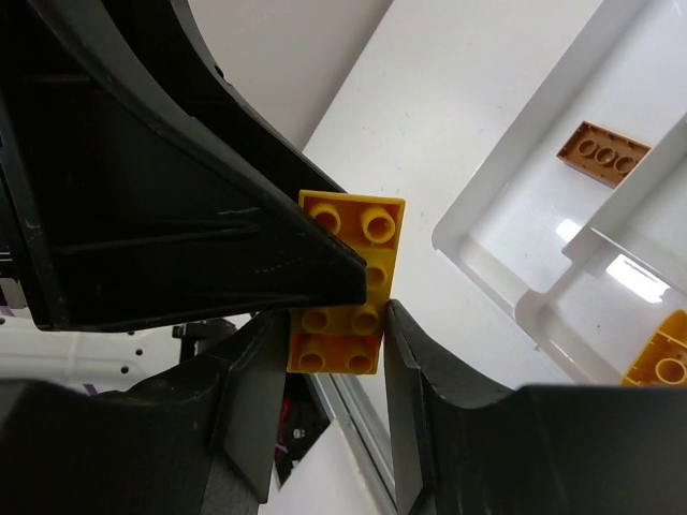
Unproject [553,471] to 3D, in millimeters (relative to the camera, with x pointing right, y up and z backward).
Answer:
(14, -16, -30)

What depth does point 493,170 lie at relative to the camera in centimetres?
35.0

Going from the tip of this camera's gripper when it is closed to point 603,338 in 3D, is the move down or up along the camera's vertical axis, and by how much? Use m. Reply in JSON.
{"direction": "down", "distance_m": 0.037}

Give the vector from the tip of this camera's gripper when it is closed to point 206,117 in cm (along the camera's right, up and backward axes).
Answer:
(-4.6, 6.8, 0.0)

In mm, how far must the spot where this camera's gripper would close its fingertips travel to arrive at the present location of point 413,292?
275

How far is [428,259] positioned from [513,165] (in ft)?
0.380

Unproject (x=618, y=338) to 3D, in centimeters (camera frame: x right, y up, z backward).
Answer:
(17.2, -5.5, -27.0)

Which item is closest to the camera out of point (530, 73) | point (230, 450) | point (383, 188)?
point (230, 450)

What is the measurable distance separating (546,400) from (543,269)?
0.317 meters

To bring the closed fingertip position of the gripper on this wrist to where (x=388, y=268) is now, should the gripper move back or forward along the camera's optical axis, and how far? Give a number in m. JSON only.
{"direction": "back", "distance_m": 0.019}

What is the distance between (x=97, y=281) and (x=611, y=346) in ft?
0.955

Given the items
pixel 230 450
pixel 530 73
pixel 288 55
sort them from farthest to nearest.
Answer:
1. pixel 288 55
2. pixel 530 73
3. pixel 230 450

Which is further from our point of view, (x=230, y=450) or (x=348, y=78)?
(x=348, y=78)

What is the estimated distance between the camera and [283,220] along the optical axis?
0.363 feet

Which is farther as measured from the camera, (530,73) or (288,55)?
(288,55)

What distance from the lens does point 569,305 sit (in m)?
0.298

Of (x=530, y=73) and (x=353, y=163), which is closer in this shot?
(x=530, y=73)

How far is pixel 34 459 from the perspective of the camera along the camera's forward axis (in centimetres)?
3.5

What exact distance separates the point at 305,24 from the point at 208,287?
571 millimetres

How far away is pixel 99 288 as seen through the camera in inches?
4.36

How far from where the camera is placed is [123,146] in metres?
0.099

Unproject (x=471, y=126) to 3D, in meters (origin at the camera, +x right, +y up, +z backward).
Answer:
(0.118, 0.128, -0.418)

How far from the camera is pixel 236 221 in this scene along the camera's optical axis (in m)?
0.110

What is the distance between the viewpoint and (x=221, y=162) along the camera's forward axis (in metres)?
0.103

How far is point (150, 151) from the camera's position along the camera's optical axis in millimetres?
100

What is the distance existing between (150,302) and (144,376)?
32.5 centimetres

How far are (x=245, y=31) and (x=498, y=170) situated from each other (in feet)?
1.326
